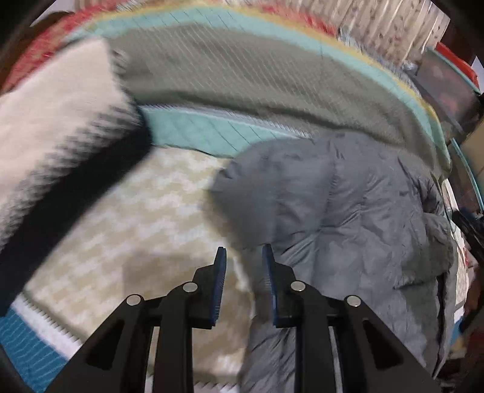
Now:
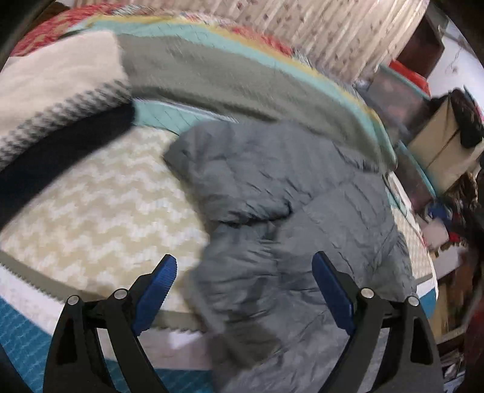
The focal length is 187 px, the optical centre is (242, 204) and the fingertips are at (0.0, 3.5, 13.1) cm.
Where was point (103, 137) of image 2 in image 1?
[114, 173]
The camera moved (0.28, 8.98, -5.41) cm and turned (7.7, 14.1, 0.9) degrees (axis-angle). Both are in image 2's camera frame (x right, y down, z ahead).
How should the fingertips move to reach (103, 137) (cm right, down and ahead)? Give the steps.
Same point in image 1: (114, 173)
Lens distortion: too large to triangulate
Estimated depth ~ 21.1 cm
Right of the camera ~ -21.3 cm
Down from the camera ~ -10.2 cm
From the fingertips = (right, down, depth) - fingertips = (-21.3, -10.2, 21.1) - (0.0, 3.5, 13.1) = (-21.3, -13.7, 8.0) cm
Is that point where the fingertips would close? no
